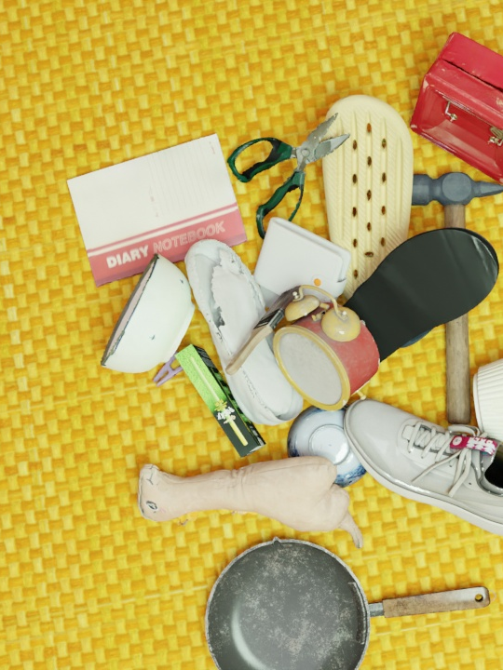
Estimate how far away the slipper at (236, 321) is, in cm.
106.3
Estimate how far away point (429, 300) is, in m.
0.991
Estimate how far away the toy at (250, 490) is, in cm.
105.5
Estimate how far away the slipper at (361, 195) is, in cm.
108.1
